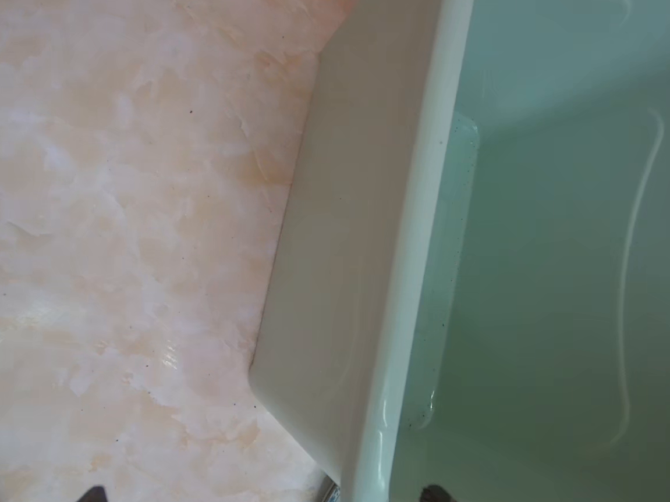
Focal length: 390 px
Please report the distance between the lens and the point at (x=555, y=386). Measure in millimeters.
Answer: 325
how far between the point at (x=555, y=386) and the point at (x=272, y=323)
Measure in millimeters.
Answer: 220
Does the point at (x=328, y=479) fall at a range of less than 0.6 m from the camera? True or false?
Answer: true
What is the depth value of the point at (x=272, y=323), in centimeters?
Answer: 29.3
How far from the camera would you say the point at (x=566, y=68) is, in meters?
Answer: 0.361
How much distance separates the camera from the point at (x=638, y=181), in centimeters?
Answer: 33.2
